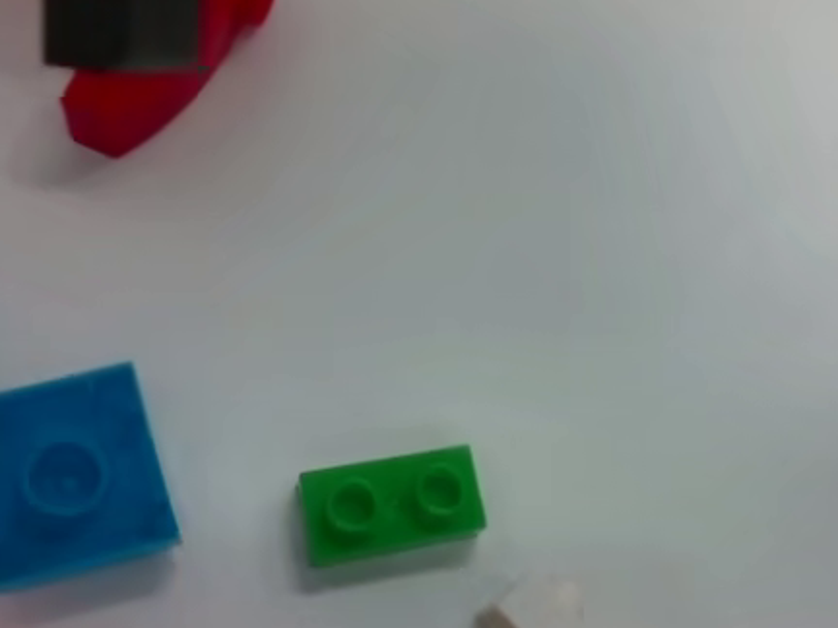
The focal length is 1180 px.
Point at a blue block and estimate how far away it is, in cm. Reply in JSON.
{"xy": [55, 456], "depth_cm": 19.7}
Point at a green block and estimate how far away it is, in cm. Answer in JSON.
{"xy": [404, 502], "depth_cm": 20.6}
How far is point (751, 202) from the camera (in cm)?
24.0
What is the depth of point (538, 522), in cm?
21.7
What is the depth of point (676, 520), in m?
0.221
